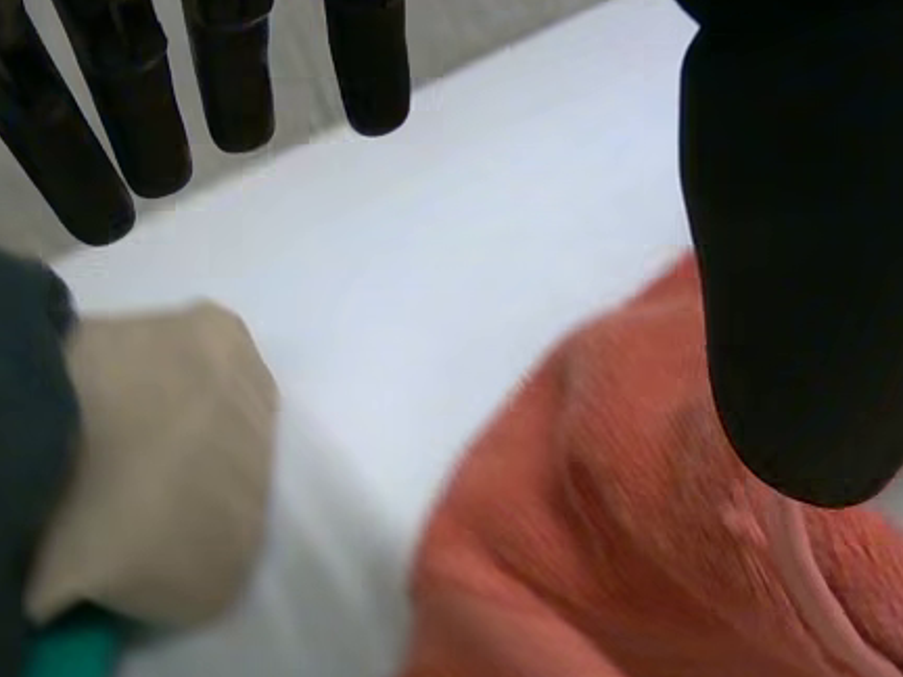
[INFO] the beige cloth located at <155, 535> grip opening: 0.069 metres
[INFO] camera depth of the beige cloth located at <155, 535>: 0.258 metres
